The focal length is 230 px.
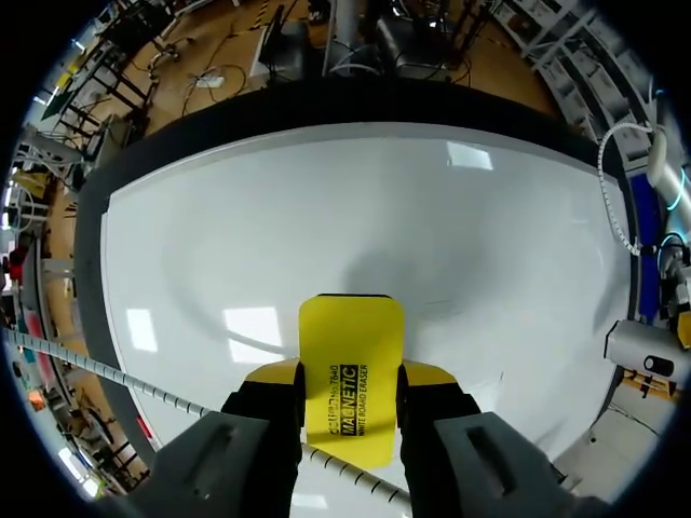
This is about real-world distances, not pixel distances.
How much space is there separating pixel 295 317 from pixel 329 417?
3.40 inches

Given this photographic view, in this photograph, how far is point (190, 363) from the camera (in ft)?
0.525

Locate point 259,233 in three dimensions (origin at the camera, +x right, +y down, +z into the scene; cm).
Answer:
(-6.9, -2.3, 16.2)

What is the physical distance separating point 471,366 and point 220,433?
7.69 inches

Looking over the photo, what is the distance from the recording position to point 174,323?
0.159 metres

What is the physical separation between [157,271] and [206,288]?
0.067 meters

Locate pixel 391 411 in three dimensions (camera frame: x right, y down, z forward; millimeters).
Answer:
(19, 69, 90)

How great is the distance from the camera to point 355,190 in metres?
0.164

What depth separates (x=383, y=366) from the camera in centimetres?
9.3

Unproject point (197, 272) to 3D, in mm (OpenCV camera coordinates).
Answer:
(-130, 7, 160)

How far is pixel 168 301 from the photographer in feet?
0.521

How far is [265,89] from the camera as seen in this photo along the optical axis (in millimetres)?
165

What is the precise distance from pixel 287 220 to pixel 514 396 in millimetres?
289

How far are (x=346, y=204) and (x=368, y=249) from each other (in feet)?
0.122

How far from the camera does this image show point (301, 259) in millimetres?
163

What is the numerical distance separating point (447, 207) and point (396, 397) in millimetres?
142

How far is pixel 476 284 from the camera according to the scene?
0.547 feet

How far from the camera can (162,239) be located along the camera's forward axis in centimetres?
15.8
